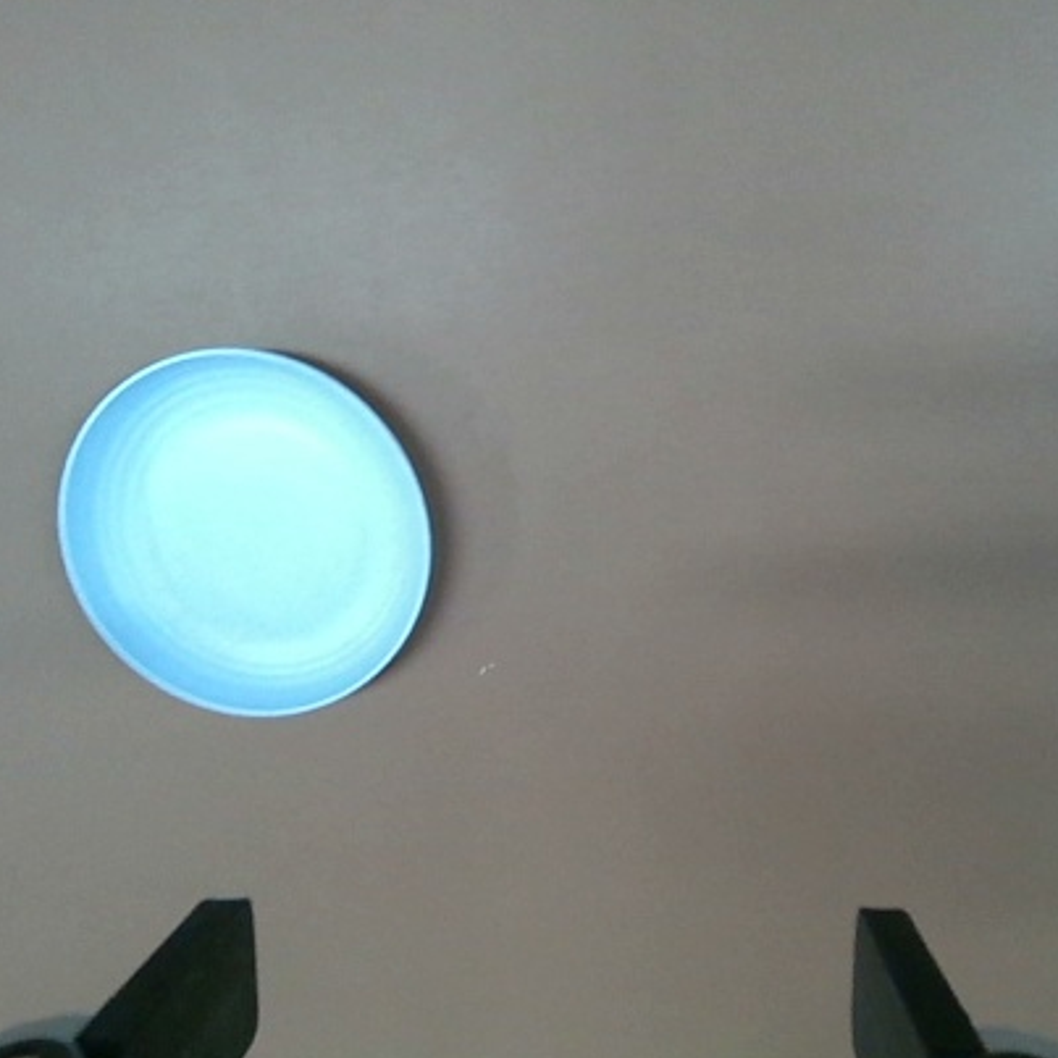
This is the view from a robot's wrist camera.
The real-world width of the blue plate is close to 7.8 inches.
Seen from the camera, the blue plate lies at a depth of 21.7 inches.
